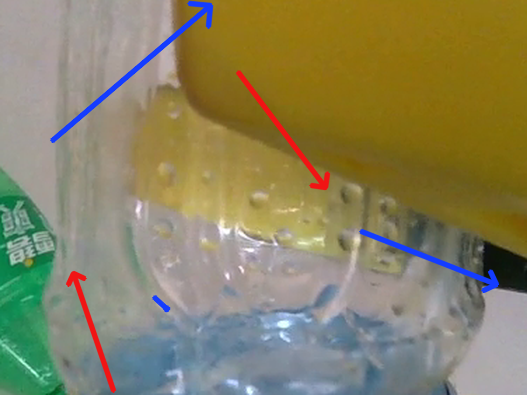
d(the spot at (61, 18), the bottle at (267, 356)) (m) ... 0.342
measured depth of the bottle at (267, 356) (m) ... 0.059
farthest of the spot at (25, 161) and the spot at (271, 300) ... spot at (25, 161)
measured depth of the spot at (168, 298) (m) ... 0.061
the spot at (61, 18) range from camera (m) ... 0.349
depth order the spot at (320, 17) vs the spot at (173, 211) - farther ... spot at (173, 211)
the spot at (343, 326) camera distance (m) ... 0.060
